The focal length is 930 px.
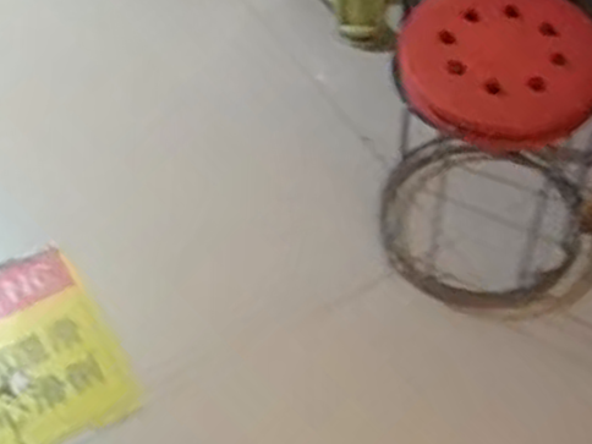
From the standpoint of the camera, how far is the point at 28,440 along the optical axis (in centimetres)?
158.5

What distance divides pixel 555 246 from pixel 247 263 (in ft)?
1.922

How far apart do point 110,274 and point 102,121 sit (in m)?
0.382

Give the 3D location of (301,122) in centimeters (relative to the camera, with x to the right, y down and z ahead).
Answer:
(1.2, -20.9, 194.9)

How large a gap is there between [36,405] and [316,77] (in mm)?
874

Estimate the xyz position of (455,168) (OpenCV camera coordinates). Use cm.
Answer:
(31.0, -10.4, 178.1)

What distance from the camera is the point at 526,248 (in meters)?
1.751

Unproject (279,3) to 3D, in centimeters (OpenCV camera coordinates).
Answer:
(-3.9, -51.9, 218.2)

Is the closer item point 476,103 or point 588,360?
point 476,103

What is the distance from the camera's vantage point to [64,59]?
2105 mm

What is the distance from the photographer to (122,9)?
2.217 meters

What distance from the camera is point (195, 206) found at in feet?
6.124

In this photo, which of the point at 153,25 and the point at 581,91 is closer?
the point at 581,91

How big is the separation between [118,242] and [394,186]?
0.542 metres

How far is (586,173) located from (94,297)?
96.7cm

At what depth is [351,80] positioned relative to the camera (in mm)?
2003

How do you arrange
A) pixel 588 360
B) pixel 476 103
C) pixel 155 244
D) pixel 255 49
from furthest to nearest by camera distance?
pixel 255 49, pixel 155 244, pixel 588 360, pixel 476 103

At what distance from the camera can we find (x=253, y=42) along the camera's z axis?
2115 mm

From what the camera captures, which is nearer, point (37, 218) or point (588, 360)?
point (588, 360)

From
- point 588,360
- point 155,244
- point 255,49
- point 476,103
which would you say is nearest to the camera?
point 476,103

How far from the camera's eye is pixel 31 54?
6.977 ft

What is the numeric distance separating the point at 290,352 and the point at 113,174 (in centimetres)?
51.7

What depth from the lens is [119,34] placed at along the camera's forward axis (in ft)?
7.076
